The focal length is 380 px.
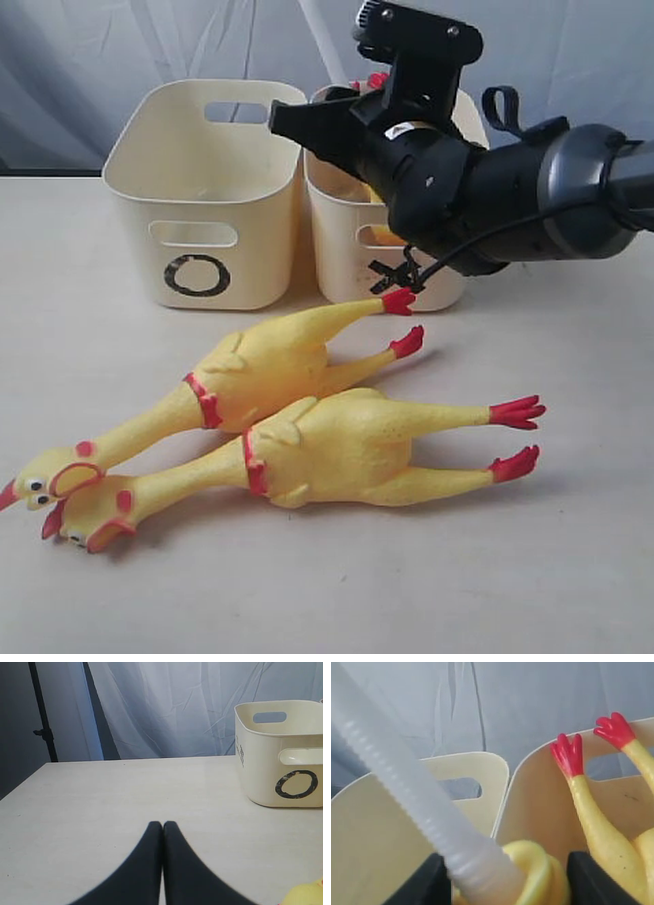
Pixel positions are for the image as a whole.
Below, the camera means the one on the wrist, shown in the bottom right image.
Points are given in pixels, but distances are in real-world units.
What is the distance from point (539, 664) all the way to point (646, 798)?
0.214m

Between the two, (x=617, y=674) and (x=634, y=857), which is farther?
(x=617, y=674)

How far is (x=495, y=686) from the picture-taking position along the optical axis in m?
0.470

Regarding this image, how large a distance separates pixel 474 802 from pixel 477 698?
0.164 meters

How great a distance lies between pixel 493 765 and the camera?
0.336 meters

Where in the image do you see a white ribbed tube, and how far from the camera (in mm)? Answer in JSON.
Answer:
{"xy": [408, 794], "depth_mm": 101}

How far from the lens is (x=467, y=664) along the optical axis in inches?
18.08

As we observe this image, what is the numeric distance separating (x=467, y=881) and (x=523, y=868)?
1.7cm

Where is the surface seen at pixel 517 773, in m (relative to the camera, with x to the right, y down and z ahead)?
(0.020, -0.008, 0.295)

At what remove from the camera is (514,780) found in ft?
0.948

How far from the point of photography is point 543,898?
0.322ft

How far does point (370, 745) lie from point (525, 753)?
433 mm

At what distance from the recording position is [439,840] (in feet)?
0.332

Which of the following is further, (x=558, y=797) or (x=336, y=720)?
(x=558, y=797)

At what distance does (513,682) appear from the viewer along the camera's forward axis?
0.461 metres

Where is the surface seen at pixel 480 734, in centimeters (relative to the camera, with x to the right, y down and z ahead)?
(-1.7, -6.7, 52.0)

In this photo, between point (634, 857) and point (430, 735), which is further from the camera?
point (430, 735)

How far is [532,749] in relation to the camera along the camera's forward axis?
517mm
